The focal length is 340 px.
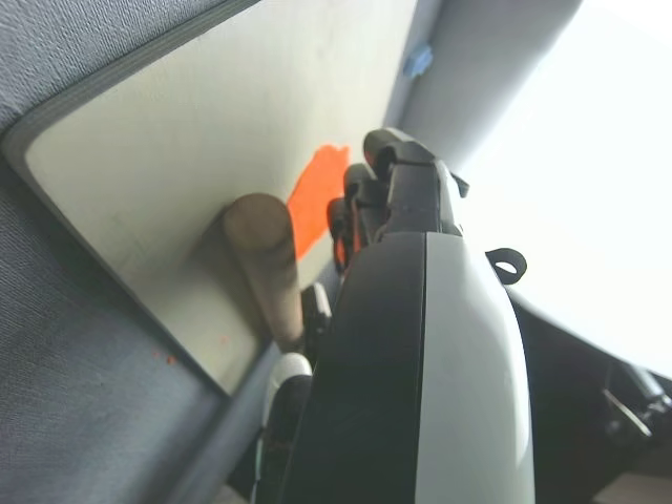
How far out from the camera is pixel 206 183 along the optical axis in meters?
0.12

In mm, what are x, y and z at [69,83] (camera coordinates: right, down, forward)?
(-61, -39, 71)

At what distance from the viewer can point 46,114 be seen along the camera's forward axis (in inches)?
2.67

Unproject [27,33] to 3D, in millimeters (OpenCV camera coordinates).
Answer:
(-60, -42, 60)

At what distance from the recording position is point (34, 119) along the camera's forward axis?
6.7cm

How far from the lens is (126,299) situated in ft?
0.40

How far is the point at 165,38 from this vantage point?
0.08 meters

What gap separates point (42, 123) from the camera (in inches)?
2.63

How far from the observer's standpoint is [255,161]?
0.14 metres

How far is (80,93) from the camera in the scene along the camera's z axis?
72 mm

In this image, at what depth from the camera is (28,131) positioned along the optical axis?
66 mm
